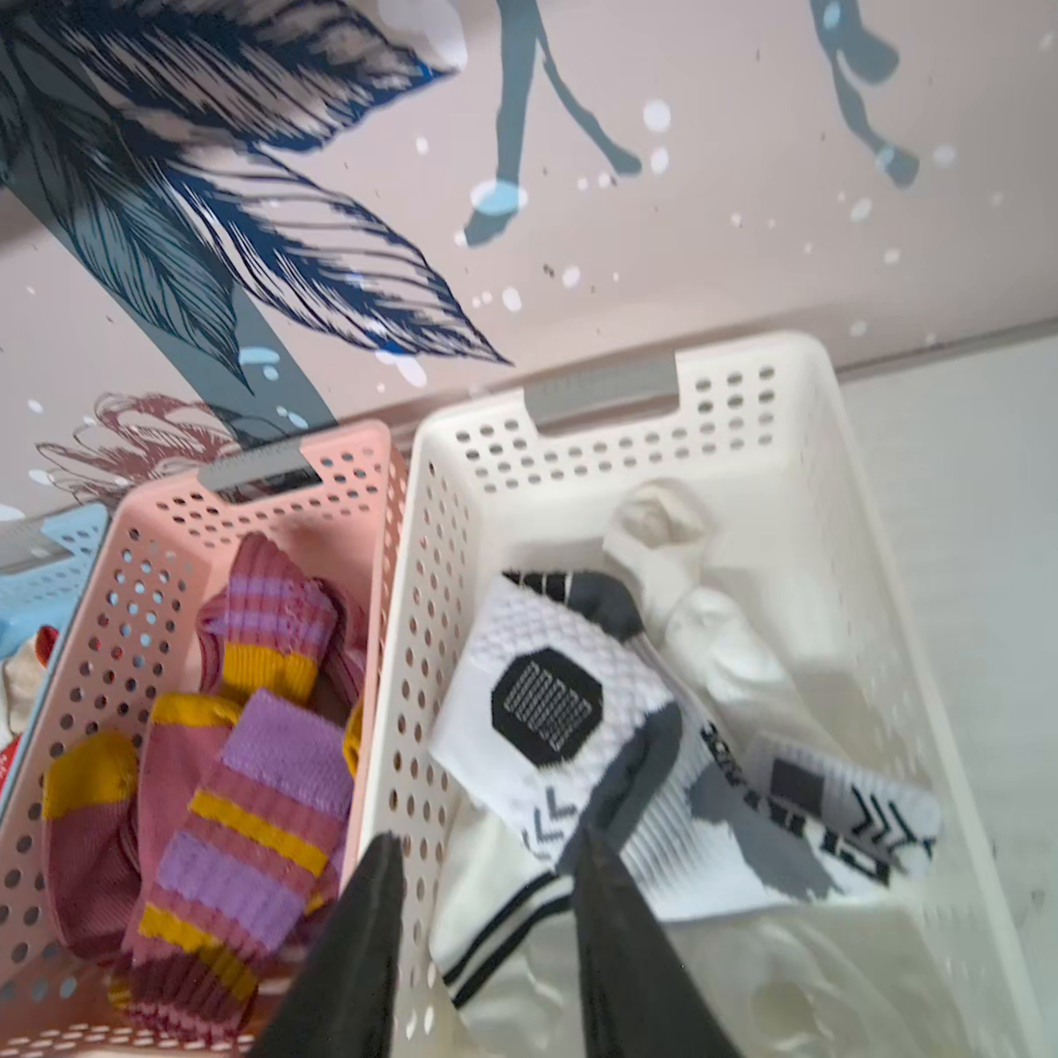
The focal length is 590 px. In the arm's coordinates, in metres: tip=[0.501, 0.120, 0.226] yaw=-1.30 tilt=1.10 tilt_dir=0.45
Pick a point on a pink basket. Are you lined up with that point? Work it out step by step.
Pink basket: at (145, 586)
Where the gripper would land if lowered vertically: (640, 929)
Error right in the picture ≈ -0.304 m
Error up in the picture ≈ 0.185 m
Picture right, in the arm's axes = (cos(yaw), sin(yaw)) = (cos(-1.30), sin(-1.30)) = (0.267, -0.964)
Picture up, in the arm's axes = (-sin(yaw), cos(yaw)) = (0.964, 0.267)
Move = error right × picture right + error up × picture up = -0.304 × (0.267, -0.964) + 0.185 × (0.964, 0.267) = (0.097, 0.342) m
Goal = tip + move = (0.501, 0.120) + (0.097, 0.342) = (0.598, 0.462) m
Distance to move = √(0.097² + 0.342²) = 0.355 m
Lined up (within 0.02 m)? 0.355 ≥ 0.02, so no
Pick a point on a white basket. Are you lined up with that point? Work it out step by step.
White basket: at (814, 441)
Where the gripper would land if lowered vertically: (640, 929)
Error right in the picture ≈ 0.116 m
Error up in the picture ≈ 0.185 m
Picture right, in the arm's axes = (cos(yaw), sin(yaw)) = (cos(-1.30), sin(-1.30)) = (0.267, -0.964)
Picture up, in the arm's axes = (-sin(yaw), cos(yaw)) = (0.964, 0.267)
Move = error right × picture right + error up × picture up = 0.116 × (0.267, -0.964) + 0.185 × (0.964, 0.267) = (0.209, -0.062) m
Goal = tip + move = (0.501, 0.120) + (0.209, -0.062) = (0.710, 0.058) m
Distance to move = √(0.209² + (-0.062)²) = 0.218 m
Lined up (within 0.02 m)? 0.218 ≥ 0.02, so no
